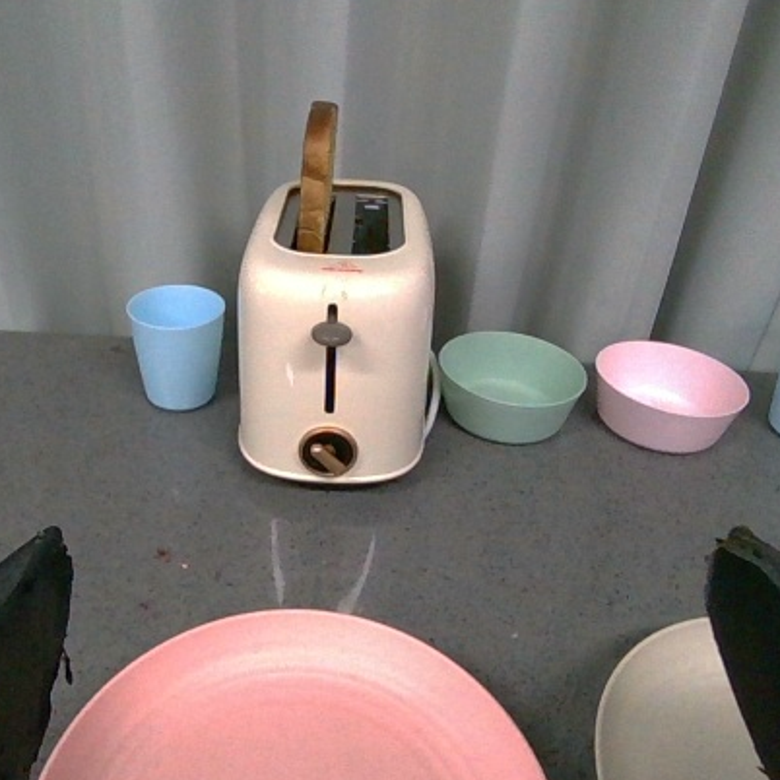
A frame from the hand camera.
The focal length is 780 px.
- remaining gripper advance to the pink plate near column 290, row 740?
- Roughly 172 mm ahead of the tips.
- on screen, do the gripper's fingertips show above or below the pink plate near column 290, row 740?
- The gripper's fingertips appear above the pink plate near column 290, row 740 in the camera image.
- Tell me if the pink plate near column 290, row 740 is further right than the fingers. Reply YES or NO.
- NO.
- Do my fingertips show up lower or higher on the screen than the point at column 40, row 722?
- In the picture, the fingertips appear higher than the point at column 40, row 722.
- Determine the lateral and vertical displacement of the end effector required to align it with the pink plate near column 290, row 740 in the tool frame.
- Shift 22 mm to the left and 276 mm down.
